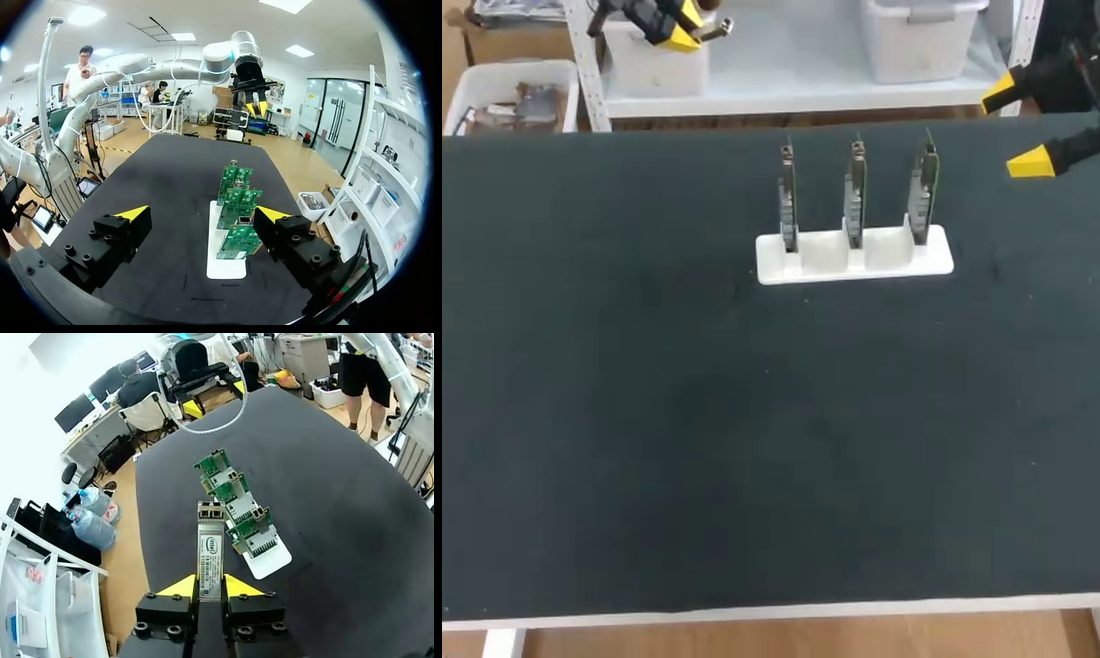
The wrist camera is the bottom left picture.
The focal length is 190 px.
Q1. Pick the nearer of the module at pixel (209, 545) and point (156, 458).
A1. the module at pixel (209, 545)

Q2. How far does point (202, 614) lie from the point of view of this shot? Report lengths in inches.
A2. 12.5 in

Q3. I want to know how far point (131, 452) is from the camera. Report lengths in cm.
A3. 246.1 cm

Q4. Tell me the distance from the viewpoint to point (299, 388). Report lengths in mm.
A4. 1564 mm

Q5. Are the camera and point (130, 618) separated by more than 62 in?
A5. no

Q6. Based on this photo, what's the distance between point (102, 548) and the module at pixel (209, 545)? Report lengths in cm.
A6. 182.2 cm

